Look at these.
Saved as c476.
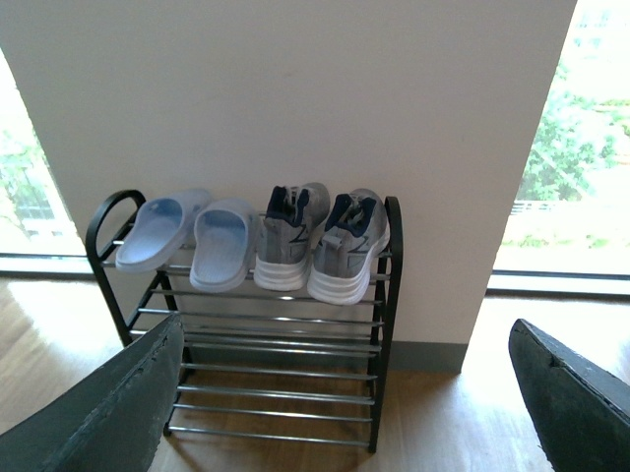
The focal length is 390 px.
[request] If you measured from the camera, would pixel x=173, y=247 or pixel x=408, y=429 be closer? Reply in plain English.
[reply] That would be pixel x=173, y=247.
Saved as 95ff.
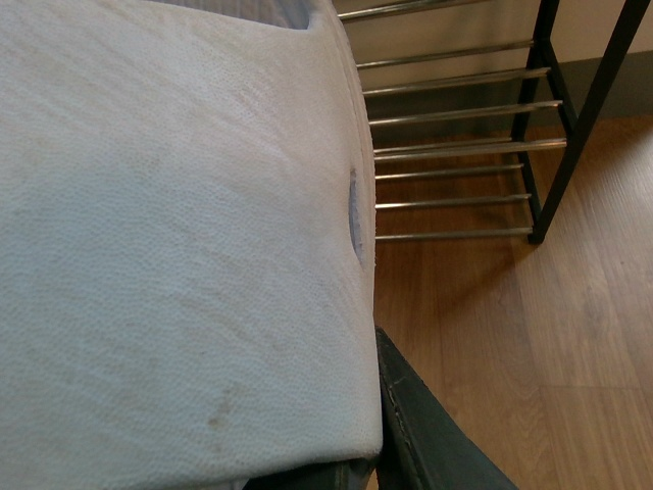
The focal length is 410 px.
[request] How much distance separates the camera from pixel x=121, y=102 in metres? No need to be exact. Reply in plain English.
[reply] Estimated at 0.06 m.
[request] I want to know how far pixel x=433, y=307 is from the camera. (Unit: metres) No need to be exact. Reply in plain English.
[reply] Around 0.55 m.
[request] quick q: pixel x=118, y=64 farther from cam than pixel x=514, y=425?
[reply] no
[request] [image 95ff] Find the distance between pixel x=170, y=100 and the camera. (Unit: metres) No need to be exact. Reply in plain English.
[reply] 0.06 m.
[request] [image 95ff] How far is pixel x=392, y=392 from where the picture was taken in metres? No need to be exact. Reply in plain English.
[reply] I'd estimate 0.07 m.
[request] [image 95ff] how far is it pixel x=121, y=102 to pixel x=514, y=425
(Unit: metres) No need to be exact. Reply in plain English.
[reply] Approximately 0.52 m.
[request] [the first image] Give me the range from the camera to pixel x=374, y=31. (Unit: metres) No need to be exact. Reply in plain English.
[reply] Pixel x=374, y=31 sits about 0.50 m away.
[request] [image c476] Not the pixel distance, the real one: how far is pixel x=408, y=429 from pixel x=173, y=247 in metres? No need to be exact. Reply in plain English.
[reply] Somewhere around 0.63 m.
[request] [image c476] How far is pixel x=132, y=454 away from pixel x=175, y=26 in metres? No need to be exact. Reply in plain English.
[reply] My estimate is 0.56 m.
